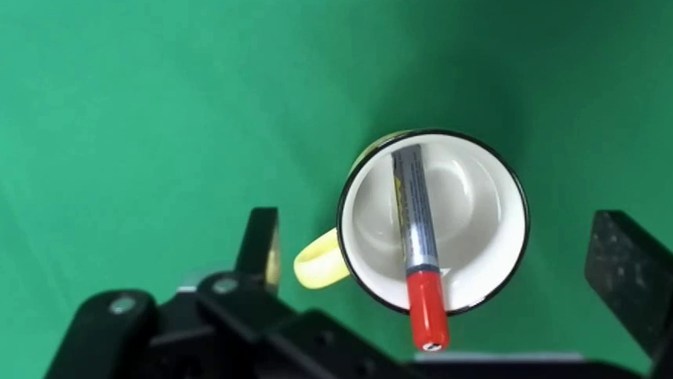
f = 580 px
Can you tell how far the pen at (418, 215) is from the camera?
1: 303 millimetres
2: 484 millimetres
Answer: 1: 303 millimetres
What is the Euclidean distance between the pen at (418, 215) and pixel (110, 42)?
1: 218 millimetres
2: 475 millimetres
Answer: 1: 218 millimetres
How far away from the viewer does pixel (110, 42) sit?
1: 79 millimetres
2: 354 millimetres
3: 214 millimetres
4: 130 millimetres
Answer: 2: 354 millimetres
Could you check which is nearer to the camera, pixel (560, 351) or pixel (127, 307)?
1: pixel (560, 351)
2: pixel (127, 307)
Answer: 2: pixel (127, 307)
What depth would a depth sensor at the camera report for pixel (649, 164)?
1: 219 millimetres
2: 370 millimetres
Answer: 2: 370 millimetres
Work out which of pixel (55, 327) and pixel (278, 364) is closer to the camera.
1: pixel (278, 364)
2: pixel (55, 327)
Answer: 1: pixel (278, 364)
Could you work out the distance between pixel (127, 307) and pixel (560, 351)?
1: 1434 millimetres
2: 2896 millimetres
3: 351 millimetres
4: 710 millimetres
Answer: 3: 351 millimetres
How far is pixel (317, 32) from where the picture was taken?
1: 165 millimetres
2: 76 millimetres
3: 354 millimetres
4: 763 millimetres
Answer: 3: 354 millimetres
